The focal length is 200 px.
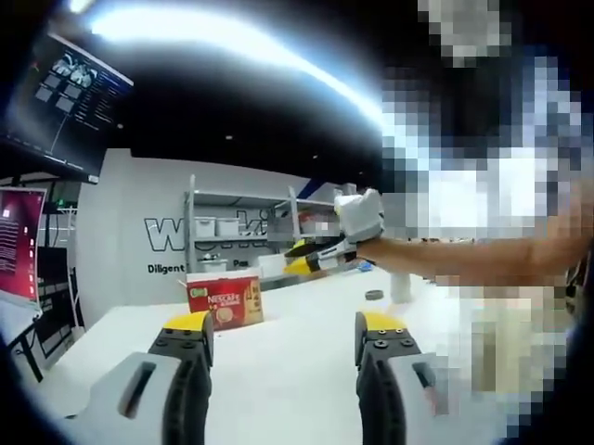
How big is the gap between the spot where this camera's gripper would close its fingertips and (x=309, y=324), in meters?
0.50

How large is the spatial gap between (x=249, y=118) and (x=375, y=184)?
3.81 metres

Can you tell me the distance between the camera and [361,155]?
338.2cm

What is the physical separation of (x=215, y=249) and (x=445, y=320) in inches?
108.13

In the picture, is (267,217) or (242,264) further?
(267,217)

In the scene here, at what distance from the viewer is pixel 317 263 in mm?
328

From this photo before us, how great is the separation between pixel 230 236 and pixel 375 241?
2154mm

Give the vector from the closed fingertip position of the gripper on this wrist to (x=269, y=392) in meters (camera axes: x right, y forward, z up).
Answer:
(-0.031, 0.105, -0.220)

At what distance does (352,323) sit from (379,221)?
0.36m

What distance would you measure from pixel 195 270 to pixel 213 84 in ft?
6.56

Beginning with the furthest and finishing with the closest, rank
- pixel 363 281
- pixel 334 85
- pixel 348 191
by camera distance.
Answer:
pixel 348 191
pixel 334 85
pixel 363 281

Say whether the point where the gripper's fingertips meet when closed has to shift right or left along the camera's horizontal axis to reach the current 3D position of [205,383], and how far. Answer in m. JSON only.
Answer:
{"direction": "left", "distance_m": 0.035}

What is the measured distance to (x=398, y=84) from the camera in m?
1.59

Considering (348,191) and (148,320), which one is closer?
(148,320)

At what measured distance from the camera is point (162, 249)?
2.20 meters

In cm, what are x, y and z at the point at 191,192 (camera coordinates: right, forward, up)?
(-112.2, 201.0, 37.7)

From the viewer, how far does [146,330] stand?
1.506 feet

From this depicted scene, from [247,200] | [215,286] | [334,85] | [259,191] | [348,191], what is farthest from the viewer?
[348,191]

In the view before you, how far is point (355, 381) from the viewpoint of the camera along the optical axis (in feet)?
0.75

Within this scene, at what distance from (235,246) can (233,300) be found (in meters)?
2.38

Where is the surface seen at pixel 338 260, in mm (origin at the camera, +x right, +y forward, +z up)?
(81, 321, -60)

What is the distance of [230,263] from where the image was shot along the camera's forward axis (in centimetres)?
275.7

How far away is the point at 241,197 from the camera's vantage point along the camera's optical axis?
2.59 meters

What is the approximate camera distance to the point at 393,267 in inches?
11.76

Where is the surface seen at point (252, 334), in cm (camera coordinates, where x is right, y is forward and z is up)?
(-11.0, 50.9, -32.1)

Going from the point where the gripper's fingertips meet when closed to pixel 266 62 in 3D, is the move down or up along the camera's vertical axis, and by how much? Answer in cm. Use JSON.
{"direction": "up", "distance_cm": 162.8}
